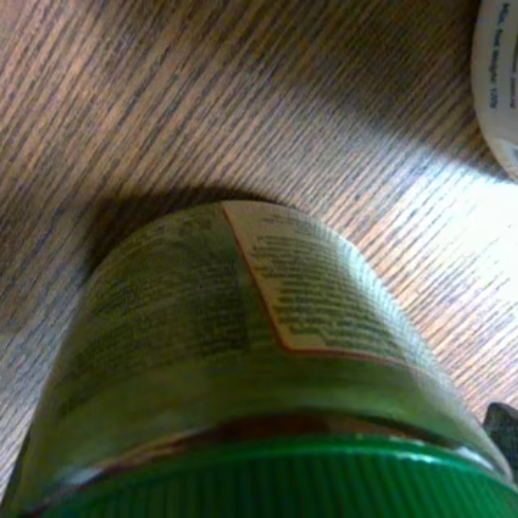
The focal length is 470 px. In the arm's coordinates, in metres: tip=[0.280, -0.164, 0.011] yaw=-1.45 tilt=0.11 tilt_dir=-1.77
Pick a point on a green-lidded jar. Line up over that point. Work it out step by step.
Green-lidded jar: pixel (251, 397)
Going straight down, the gripper lands at: (232, 361)
Error right in the picture ≈ -0.002 m
Error up in the picture ≈ 0.044 m, ignoring height (the point only appears below the landing spot because of the viewpoint)
Picture right, in the arm's axes = (cos(yaw), sin(yaw)) = (cos(-1.45), sin(-1.45)) = (0.121, -0.993)
Picture up, in the arm's axes = (-sin(yaw), cos(yaw)) = (0.993, 0.121)
Move = error right · picture right + error up · picture up = -0.002 · (0.121, -0.993) + 0.044 · (0.993, 0.121) = (0.043, 0.007) m
Goal = tip + move = (0.280, -0.164) + (0.043, 0.007) = (0.323, -0.157) m
Length of the move = √(0.043² + 0.007²) = 0.044 m
Lined up before moving (within 0.02 m)? 0.044 ≥ 0.02, so no
